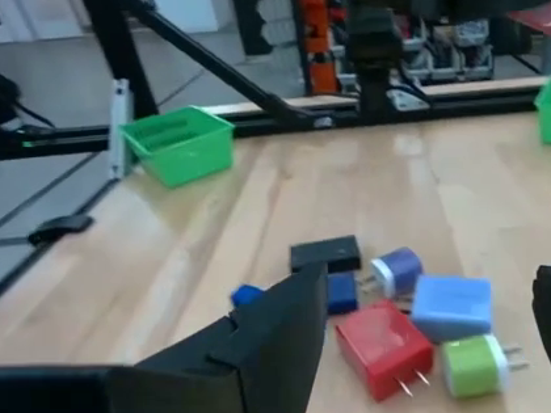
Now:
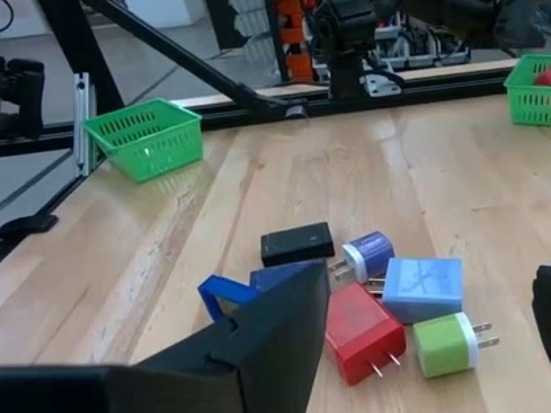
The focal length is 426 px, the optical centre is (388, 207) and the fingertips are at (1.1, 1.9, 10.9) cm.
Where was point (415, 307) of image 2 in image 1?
[444, 326]
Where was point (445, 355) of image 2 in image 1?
[473, 376]
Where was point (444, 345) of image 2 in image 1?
[472, 366]
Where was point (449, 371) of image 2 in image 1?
[477, 393]
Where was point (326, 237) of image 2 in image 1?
[354, 251]
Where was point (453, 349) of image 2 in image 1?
[482, 370]
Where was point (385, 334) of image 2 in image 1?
[413, 352]
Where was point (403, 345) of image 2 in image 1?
[431, 364]
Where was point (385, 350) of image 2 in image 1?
[412, 368]
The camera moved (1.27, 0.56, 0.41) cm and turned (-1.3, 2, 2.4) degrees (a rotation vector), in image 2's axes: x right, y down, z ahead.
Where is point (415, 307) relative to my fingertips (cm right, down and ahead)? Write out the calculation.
Same point in image 1: (444, 326)
Lens distortion: small
With the camera's turn undone = (444, 326) rotated by (1.3, -2, -2.4) degrees = (433, 313)
Disparity in x = 433 − 415 = 18 px
Pixels from centre = 433 − 388 = 45 px
Depth = (focal length × move right − pixels from centre × move ahead) / disparity = (426 × 1.27 − 45 × 0.41) / 18 = (541.02 − 18.45) / 18 = 522.57 / 18 = 29.0 cm
Right of the camera = (x − centre x) × depth / focal length = (415 − 388) × 29.0 / 426 = 1.8 cm
Down from the camera = (y − centre y) × depth / focal length = (307 − 207) × 29.0 / 426 = 6.8 cm
Offset = (right, down, depth) − fingertips = (1.8, 6.8, 29.0) − (1.1, 1.9, 10.9) = (0.7, 4.9, 18.1) cm
If I closed now, would that point be between the fingertips? no
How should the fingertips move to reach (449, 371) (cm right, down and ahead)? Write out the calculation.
Same point in image 1: (477, 393)
Lens distortion: small
With the camera's turn undone = (477, 393) rotated by (1.3, -2, -2.4) degrees = (468, 377)
Disparity in x = 468 − 449 = 19 px
Pixels from centre = 468 − 388 = 80 px
Depth = (focal length × move right − pixels from centre × move ahead) / disparity = (426 × 1.27 − 80 × 0.41) / 19 = (541.02 − 32.8) / 19 = 508.22 / 19 = 26.7 cm
Right of the camera = (x − centre x) × depth / focal length = (449 − 388) × 26.7 / 426 = 3.8 cm
Down from the camera = (y − centre y) × depth / focal length = (371 − 207) × 26.7 / 426 = 10.3 cm
Offset = (right, down, depth) − fingertips = (3.8, 10.3, 26.7) − (1.1, 1.9, 10.9) = (2.7, 8.4, 15.8) cm
If I closed now, would that point be between the fingertips? no
